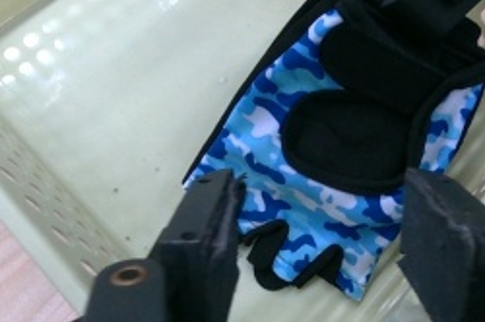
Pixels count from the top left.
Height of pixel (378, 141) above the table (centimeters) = 4.7
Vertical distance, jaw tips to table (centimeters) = 8.7
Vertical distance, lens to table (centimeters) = 19.4
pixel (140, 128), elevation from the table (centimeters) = 0.0
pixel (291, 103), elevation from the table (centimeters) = 5.3
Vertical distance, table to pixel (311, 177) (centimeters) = 3.6
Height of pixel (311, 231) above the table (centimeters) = 1.6
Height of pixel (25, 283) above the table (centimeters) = 0.0
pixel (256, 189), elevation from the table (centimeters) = 2.2
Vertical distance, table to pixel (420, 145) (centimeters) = 4.9
